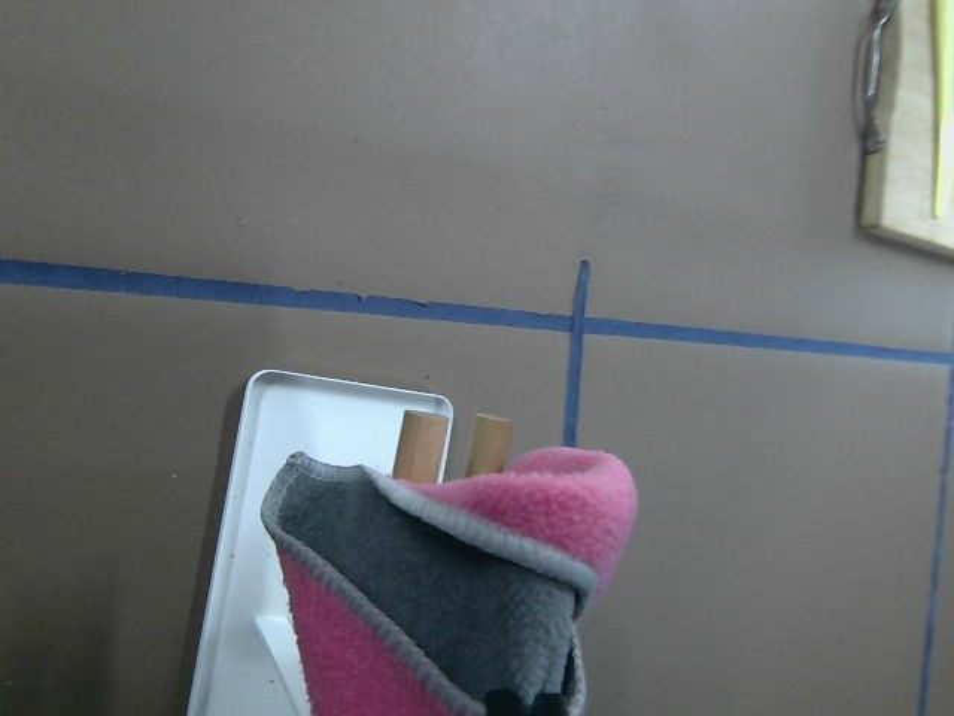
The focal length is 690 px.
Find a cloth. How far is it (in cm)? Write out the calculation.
Position in the image: (438, 597)
Edges: (286, 581), (607, 581)
Size in the image = 607 - 286 = 321 px
Physical size ≈ 8.5 cm
Distance from the camera = focal length · physical size / size in the image = 690 · 8.5 / 321 = 18.3 cm
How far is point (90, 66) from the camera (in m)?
0.29
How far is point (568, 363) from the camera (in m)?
0.41
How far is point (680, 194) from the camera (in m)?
0.45
